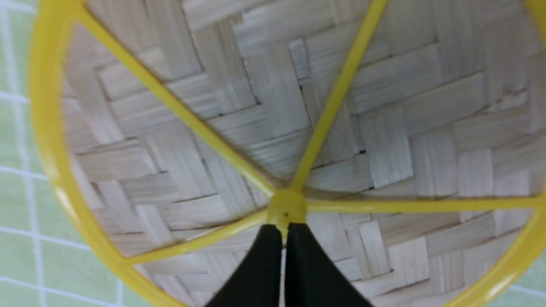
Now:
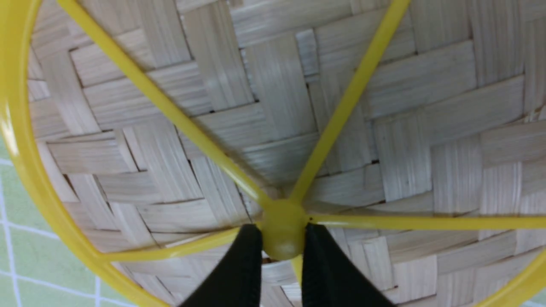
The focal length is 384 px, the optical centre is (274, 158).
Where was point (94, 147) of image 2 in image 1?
[119, 152]
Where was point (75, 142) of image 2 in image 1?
[102, 148]
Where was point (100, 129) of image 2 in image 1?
[125, 138]
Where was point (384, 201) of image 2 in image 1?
[373, 187]
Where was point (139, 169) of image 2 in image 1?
[160, 171]
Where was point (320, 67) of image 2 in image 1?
[310, 71]
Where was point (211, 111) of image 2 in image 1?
[220, 114]
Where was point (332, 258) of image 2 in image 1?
on the gripper
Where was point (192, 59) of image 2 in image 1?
[202, 71]
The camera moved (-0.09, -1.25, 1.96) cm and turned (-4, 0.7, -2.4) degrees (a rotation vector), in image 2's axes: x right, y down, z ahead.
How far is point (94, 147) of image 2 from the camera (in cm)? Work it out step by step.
Match in image 1: (119, 152)
Lens distortion: small
With the camera's turn undone = (119, 152) rotated by (4, -0.7, 2.4) degrees = (114, 118)
Disparity in y = 118 − 147 = -29 px
Pixels from centre = 118 − 158 = -40 px
Depth = (focal length × move down − pixels from centre × move ahead) ÷ disparity = (384 × (-1.25) − (-40) × 1.96) ÷ (-29) = (-480 − (-78.4)) ÷ (-29) = -401.6 ÷ (-29) = 13.8 cm
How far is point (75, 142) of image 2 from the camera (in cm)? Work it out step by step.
Match in image 1: (102, 148)
Lens distortion: small
With the camera's turn undone = (102, 148) rotated by (4, -0.7, 2.4) degrees = (97, 114)
Disparity in y = 114 − 142 = -28 px
Pixels from centre = 114 − 158 = -44 px
Depth = (focal length × move down − pixels from centre × move ahead) ÷ disparity = (384 × (-1.25) − (-44) × 1.96) ÷ (-28) = (-480 − (-86.24)) ÷ (-28) = -393.76 ÷ (-28) = 14.1 cm
